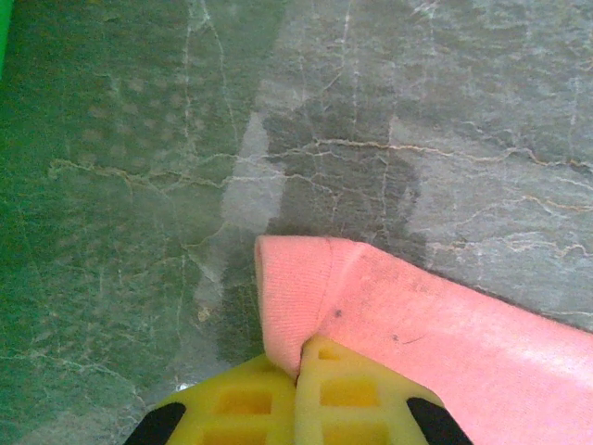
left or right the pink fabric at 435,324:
right
